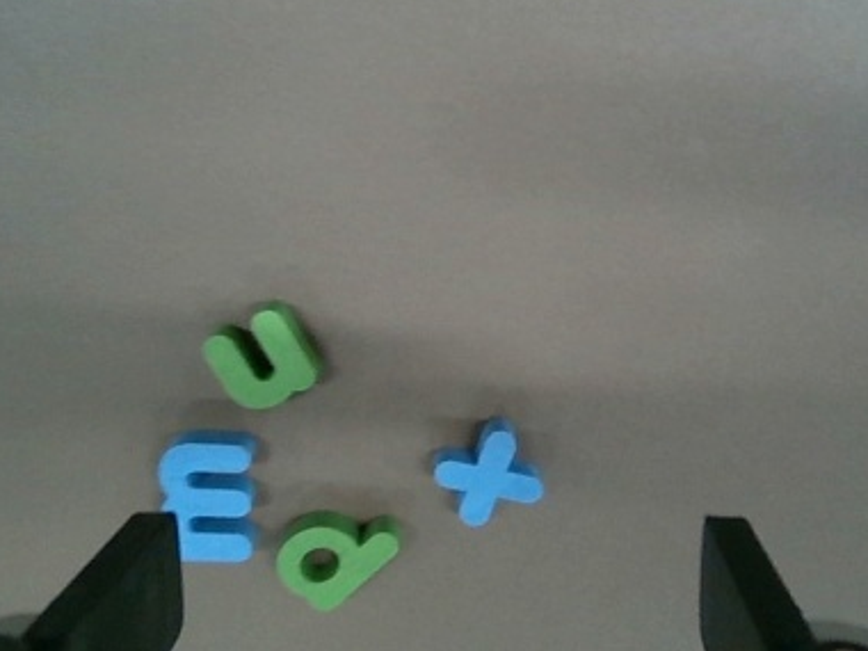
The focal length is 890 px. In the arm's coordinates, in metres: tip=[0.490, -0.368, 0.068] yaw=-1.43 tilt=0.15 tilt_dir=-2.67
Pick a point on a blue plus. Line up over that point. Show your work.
Blue plus: pixel (492, 476)
Where the gripper would land: (443, 394)
Offset right in the image ~ 0.012 m
Offset up in the image ~ -0.020 m
Image right, in the arm's axes = (cos(yaw), sin(yaw)) = (cos(-1.43), sin(-1.43)) = (0.140, -0.990)
Image up, in the arm's axes = (-sin(yaw), cos(yaw)) = (0.990, 0.140)
Move = offset right * image right + offset up * image up = 0.012 * (0.140, -0.990) + (-0.020) * (0.990, 0.140) = (-0.018, -0.015) m
Goal = tip + move = (0.490, -0.368) + (-0.018, -0.015) = (0.472, -0.383) m
Length of the move = sqrt((-0.018)**2 + (-0.015)**2) = 0.023 m
Lined up to begin with (within 0.02 m)? 0.023 >= 0.02, so no
